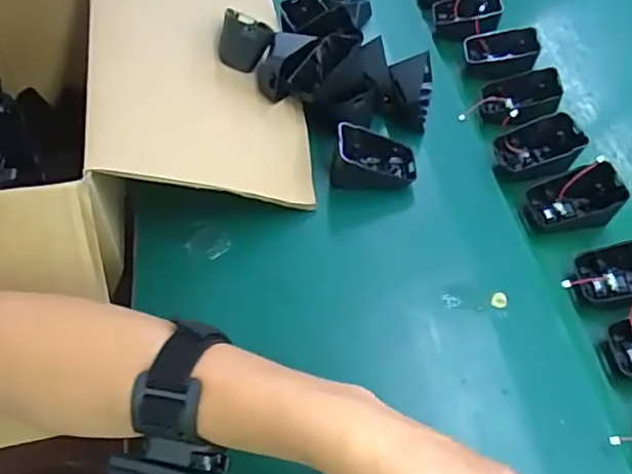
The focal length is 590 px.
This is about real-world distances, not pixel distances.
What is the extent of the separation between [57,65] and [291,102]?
353 millimetres

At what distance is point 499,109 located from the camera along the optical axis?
552mm

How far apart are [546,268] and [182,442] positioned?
299 mm

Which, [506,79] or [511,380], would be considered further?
[506,79]

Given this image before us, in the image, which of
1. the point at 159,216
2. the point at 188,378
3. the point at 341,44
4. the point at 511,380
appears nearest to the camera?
the point at 188,378

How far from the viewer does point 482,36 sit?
59.8cm

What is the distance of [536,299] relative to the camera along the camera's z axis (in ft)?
1.414

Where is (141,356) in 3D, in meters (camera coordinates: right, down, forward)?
(-0.089, 0.061, 0.299)

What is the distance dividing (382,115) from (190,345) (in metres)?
0.311

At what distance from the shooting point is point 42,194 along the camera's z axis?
381 mm

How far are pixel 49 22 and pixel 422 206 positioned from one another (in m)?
0.475

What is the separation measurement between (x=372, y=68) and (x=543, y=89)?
0.156m

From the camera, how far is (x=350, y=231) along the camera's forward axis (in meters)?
0.471

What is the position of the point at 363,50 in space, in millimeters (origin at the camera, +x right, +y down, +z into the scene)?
(44, -172, 544)

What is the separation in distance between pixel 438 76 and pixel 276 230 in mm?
243

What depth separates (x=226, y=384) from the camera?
11.36 inches

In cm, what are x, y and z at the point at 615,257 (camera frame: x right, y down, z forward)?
(22.2, 1.5, 43.8)

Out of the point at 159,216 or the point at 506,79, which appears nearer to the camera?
the point at 159,216

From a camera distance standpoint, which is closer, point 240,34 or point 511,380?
point 511,380

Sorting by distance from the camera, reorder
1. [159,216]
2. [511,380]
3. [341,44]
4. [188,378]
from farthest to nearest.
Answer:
[341,44] → [159,216] → [511,380] → [188,378]

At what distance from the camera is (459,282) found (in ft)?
1.420

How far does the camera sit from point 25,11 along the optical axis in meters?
0.648

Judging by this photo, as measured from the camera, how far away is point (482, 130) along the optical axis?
0.548 meters
